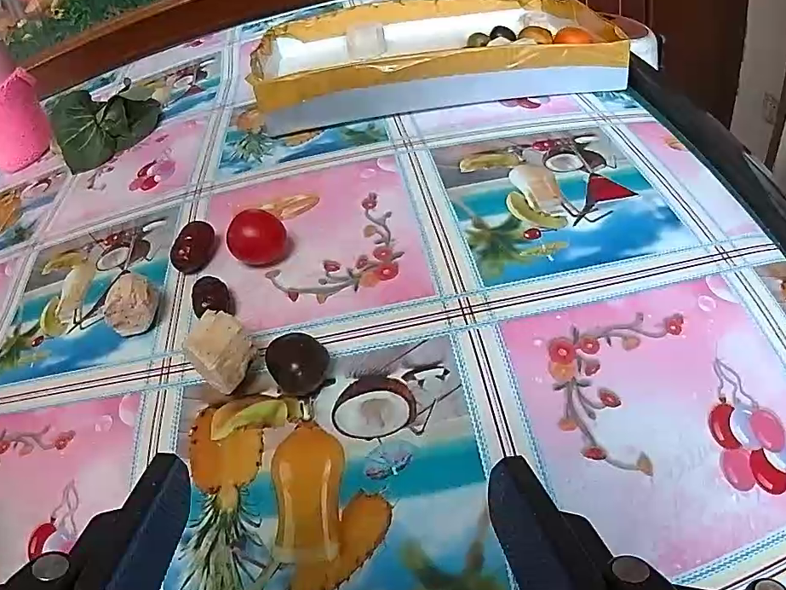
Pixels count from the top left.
1. Relative to where the yellow box near <431, 85> is in the frame, is the beige chunk up or down?
down
2. which way does the tomato near <256, 236> need to move to get to the yellow box near <431, 85>? left or right?
right
3. Imagine someone sliding the dark fruit near <296, 364> over to the yellow box near <431, 85>. Right or left, in the image?
right
